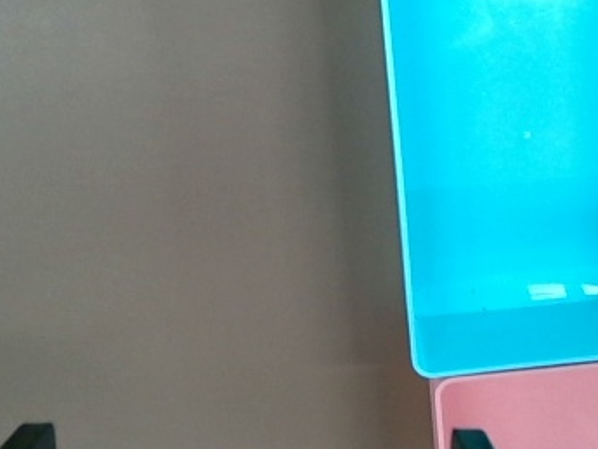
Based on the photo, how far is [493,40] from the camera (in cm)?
54.9

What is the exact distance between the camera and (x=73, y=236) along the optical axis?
59.1 centimetres

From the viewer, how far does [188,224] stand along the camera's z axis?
0.586 metres

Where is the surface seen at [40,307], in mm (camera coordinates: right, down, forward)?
(-232, 74, 605)

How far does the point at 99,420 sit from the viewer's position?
62.6 cm

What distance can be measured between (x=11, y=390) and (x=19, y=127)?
24.3cm

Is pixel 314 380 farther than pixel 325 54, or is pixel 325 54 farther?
pixel 314 380

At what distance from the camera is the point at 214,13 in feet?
1.804

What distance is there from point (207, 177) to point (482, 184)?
23.7 cm

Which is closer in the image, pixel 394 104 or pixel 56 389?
pixel 394 104

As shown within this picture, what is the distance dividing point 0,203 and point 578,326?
1.645 feet

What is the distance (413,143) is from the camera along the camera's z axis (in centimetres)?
56.8

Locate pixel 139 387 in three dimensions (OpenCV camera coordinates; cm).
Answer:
(-14.5, 14.8, 61.8)

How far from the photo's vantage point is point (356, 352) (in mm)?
606

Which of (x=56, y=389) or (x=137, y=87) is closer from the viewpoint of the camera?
(x=137, y=87)

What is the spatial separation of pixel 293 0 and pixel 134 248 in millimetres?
253

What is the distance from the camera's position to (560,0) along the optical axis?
1.777 feet

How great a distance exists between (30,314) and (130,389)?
0.370 feet

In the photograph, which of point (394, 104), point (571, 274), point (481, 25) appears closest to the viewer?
point (394, 104)

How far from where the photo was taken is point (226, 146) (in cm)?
57.2

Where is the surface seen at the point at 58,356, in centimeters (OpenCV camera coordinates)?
(-21.9, 11.9, 61.4)

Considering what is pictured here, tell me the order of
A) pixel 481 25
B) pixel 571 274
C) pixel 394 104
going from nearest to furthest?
pixel 394 104, pixel 481 25, pixel 571 274

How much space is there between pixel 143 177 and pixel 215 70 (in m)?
0.112
